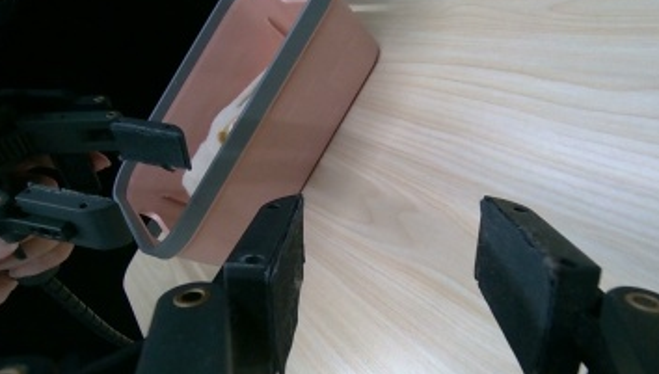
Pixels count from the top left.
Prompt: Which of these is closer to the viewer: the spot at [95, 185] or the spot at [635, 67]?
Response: Of the spot at [95, 185] and the spot at [635, 67], nearest the camera position is the spot at [635, 67].

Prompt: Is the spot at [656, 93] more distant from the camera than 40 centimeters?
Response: no

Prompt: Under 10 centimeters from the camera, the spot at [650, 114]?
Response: no

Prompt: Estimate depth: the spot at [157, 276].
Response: From the viewpoint of this photo, the spot at [157, 276] is 49.3 centimeters away.

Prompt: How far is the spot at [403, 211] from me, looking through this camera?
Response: Looking through the camera, the spot at [403, 211] is about 28.0 centimeters away.

